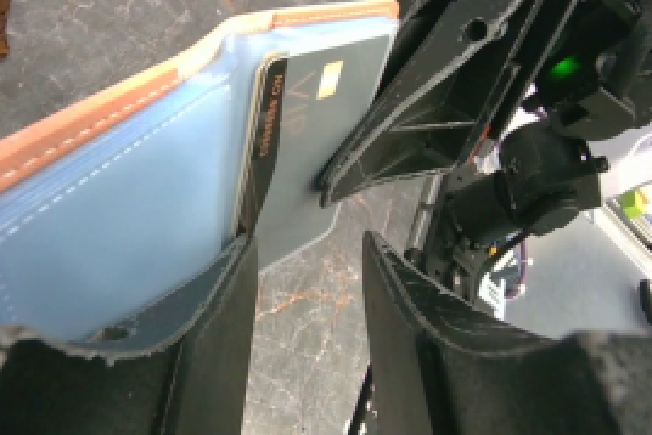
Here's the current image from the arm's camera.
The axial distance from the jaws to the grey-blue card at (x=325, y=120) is 2.6 centimetres.
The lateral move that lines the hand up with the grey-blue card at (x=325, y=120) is 0.5 centimetres right.
